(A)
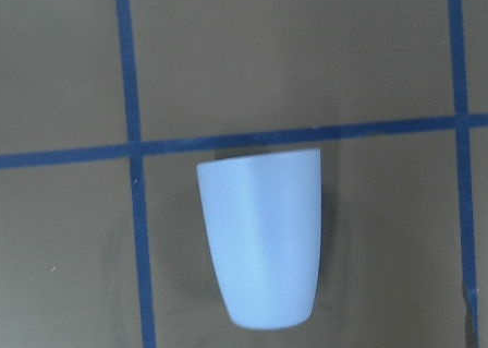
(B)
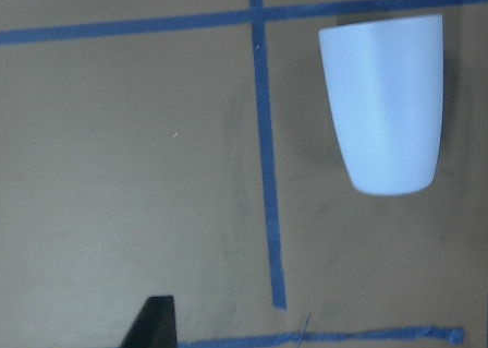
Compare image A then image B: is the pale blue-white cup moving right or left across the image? right
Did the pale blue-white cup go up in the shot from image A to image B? yes
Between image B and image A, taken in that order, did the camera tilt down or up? up
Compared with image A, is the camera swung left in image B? yes
